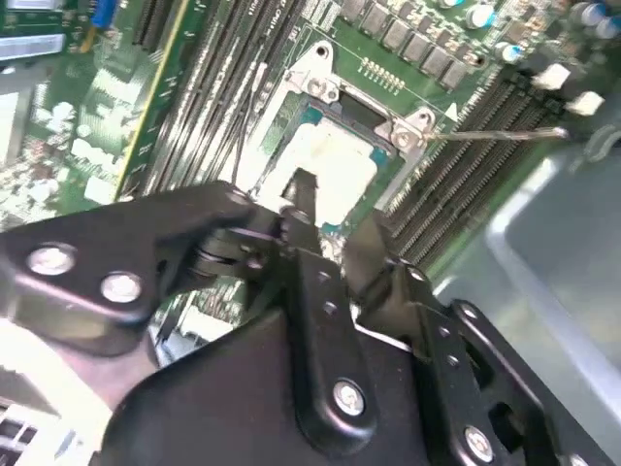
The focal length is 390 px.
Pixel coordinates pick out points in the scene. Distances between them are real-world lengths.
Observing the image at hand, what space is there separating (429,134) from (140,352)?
0.160 metres

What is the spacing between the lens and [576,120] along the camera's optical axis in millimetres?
178

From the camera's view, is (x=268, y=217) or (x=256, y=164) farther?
(x=256, y=164)

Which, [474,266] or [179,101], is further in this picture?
[474,266]

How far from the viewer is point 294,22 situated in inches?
6.37

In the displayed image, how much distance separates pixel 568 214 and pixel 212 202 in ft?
0.507

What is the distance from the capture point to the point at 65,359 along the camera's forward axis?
60 millimetres

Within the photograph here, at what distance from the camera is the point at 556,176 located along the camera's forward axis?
0.607 feet

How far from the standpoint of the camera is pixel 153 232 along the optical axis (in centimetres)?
8.4

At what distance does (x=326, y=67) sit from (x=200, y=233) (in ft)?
0.355

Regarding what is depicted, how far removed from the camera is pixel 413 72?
17.1 centimetres

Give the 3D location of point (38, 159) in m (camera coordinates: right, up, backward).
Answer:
(-0.138, 0.036, -0.194)

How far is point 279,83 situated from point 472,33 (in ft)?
0.281

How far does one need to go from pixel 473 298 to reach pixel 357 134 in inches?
3.95

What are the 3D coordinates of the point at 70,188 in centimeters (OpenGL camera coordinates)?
(-12.6, 2.2, -20.1)

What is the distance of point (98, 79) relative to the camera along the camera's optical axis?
0.573ft

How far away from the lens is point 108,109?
0.594 ft

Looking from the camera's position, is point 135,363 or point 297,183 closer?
point 135,363

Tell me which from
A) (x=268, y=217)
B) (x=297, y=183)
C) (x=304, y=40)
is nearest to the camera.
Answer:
(x=268, y=217)

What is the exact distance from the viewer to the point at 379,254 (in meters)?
0.142

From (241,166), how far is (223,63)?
0.048m

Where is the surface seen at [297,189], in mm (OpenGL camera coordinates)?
(-4, 15, -142)

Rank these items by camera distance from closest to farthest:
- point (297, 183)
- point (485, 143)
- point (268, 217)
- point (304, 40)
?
point (268, 217) < point (297, 183) < point (304, 40) < point (485, 143)
